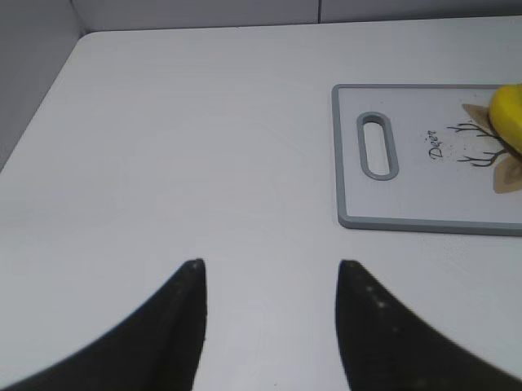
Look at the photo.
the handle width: 4 centimetres.
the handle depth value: 49 centimetres.
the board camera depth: 42 centimetres.
